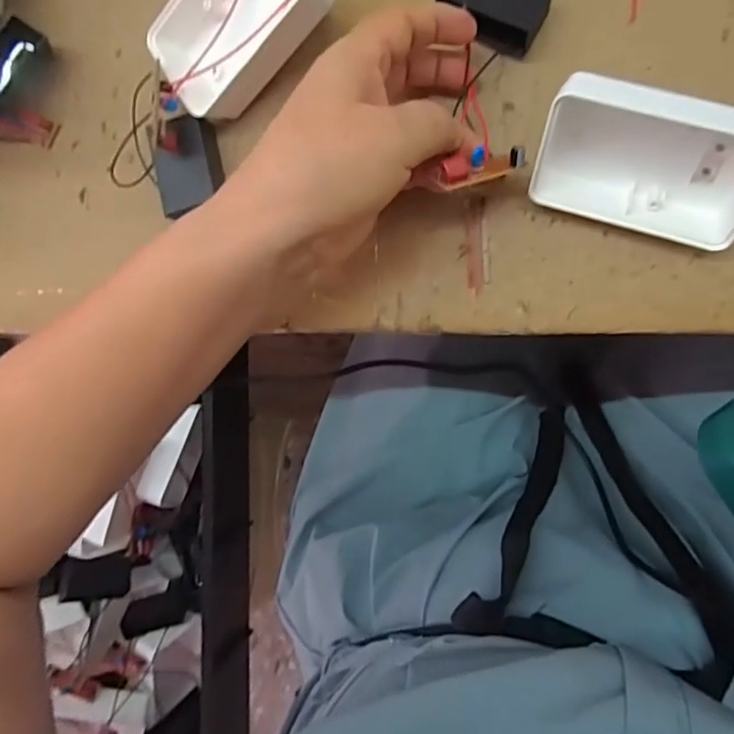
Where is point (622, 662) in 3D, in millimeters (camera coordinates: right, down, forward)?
(98, 111, 221)

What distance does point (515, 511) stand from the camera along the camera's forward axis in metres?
0.39

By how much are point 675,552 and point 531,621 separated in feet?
0.40

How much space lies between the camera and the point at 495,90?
259mm

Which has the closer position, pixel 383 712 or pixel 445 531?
pixel 383 712

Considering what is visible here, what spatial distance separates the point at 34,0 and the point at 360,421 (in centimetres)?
35.0

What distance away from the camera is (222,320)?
22.7cm

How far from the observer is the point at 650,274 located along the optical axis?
247 millimetres

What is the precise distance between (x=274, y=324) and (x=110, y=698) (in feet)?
1.30

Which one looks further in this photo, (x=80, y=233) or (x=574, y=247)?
(x=80, y=233)

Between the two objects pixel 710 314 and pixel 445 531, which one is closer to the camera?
pixel 710 314

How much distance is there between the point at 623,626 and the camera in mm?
330

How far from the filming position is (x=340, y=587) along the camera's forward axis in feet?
1.28

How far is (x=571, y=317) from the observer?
25.7 cm

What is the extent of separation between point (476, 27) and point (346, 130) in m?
0.10

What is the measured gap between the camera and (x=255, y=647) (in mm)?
646

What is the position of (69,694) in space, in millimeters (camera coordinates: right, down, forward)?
(-234, 257, 517)

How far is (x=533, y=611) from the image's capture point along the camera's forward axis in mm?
333

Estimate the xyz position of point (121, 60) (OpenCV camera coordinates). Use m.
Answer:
(-0.135, -0.171, 0.308)

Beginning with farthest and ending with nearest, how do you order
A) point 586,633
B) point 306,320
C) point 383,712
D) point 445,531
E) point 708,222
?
point 445,531
point 586,633
point 306,320
point 708,222
point 383,712

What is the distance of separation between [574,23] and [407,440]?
0.30m

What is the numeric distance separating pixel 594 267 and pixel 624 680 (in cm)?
16.6

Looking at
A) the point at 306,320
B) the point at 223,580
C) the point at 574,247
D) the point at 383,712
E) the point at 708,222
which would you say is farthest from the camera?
the point at 223,580
